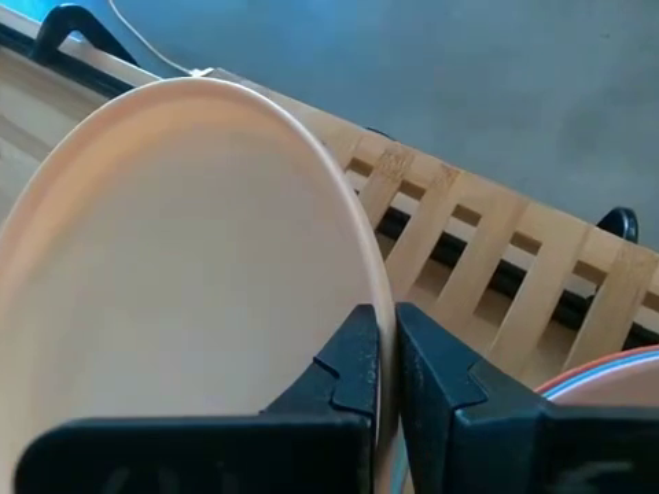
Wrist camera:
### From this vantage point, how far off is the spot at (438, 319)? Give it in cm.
18.2

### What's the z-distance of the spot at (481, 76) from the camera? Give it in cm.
138.7

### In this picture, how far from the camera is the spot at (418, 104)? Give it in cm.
140.0

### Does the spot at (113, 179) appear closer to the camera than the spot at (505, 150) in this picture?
yes

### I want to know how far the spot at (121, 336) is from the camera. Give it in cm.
16.2

